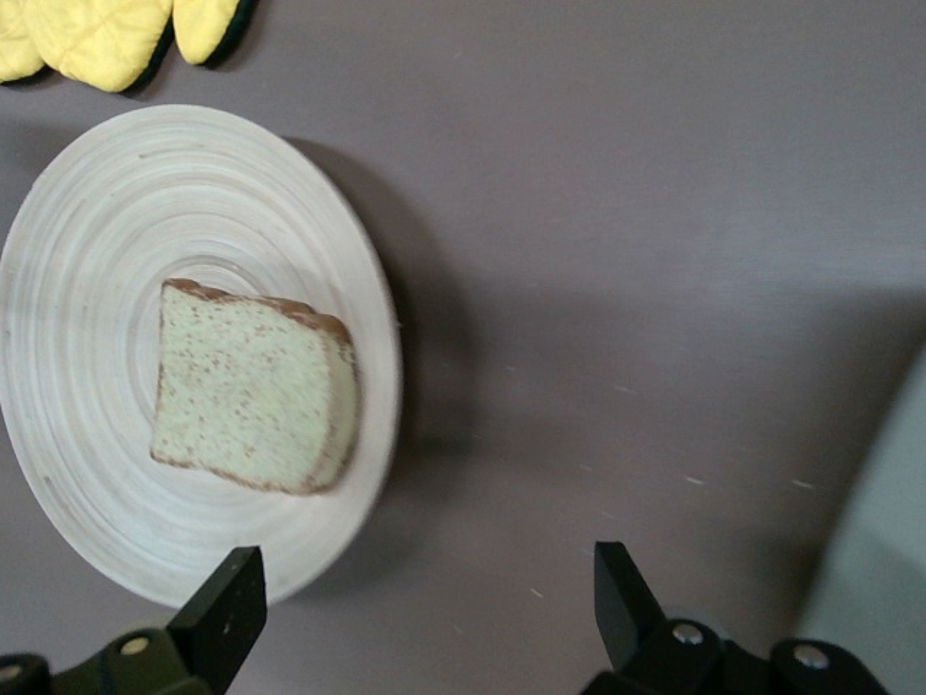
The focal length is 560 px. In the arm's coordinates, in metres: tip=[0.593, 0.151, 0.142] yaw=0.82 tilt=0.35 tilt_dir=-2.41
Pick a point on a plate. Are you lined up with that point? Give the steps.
Plate: pixel (171, 191)
Going straight down, the gripper lands at: (541, 434)
Offset right in the picture ≈ -0.229 m
Offset up in the picture ≈ 0.144 m
Picture right, in the arm's axes = (cos(yaw), sin(yaw)) = (cos(0.82), sin(0.82)) = (0.682, 0.731)
Picture up, in the arm's axes = (-sin(yaw), cos(yaw)) = (-0.731, 0.682)
Move = offset right * picture right + offset up * picture up = -0.229 * (0.682, 0.731) + 0.144 * (-0.731, 0.682) = (-0.261, -0.069) m
New position = tip + move = (0.593, 0.151) + (-0.261, -0.069) = (0.332, 0.082) m
Length of the move = sqrt((-0.261)^2 + (-0.069)^2) = 0.270 m
Lined up (within 0.02 m)? 0.270 >= 0.02, so no
